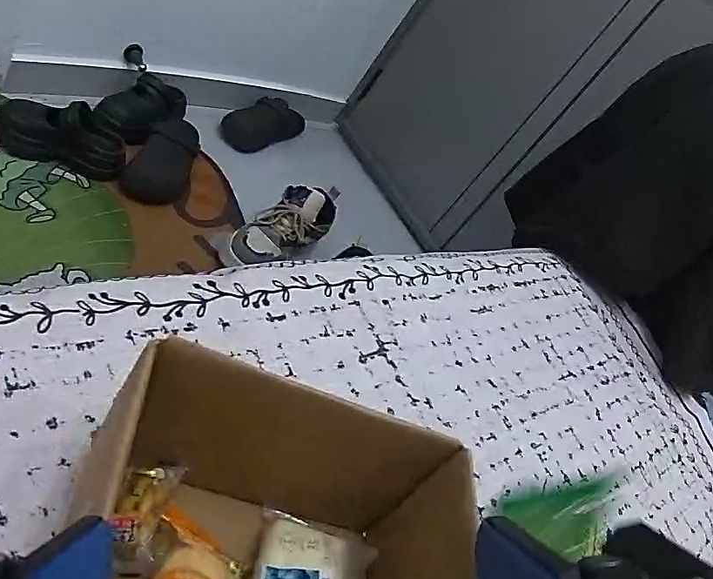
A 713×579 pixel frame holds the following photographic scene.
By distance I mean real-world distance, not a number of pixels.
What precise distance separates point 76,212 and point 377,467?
0.873 metres

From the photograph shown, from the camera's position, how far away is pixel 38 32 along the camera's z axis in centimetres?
108.6

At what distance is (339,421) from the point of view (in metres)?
0.275

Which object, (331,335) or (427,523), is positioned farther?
(331,335)

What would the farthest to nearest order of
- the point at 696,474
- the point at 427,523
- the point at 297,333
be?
the point at 696,474, the point at 297,333, the point at 427,523

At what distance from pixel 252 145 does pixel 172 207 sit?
0.345m

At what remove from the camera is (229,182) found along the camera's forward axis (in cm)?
131.4

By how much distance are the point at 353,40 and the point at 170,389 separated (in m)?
1.447

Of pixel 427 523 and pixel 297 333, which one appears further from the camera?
pixel 297 333

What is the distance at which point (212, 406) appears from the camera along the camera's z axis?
0.267m

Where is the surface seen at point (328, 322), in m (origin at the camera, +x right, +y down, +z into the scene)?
(-0.019, 0.023, 0.443)

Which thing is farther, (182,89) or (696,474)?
(182,89)

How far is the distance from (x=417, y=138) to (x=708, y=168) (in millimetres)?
994

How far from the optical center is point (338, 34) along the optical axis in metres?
1.506

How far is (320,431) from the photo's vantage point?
0.278m

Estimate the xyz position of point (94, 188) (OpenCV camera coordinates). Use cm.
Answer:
(-44.9, -18.5, 105.5)

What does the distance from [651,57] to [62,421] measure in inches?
49.23

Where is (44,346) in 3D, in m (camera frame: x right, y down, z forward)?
(-0.161, 0.027, 0.308)

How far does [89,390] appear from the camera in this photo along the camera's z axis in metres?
0.309

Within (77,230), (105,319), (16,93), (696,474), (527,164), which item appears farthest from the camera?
(527,164)

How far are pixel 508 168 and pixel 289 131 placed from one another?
0.524 metres

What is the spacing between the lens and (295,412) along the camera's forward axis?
271mm

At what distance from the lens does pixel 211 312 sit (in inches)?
15.27
